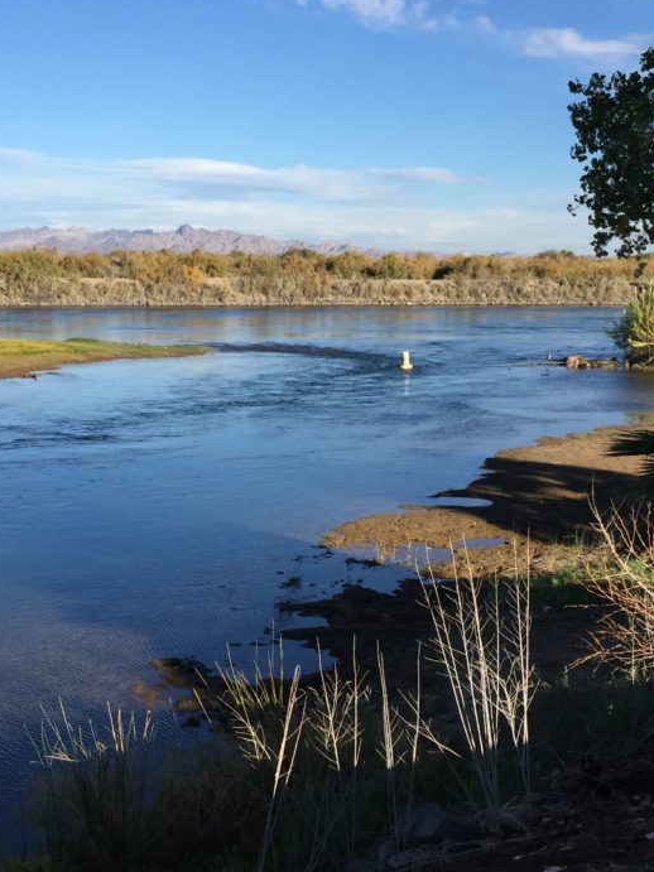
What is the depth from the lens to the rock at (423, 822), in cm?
418.8
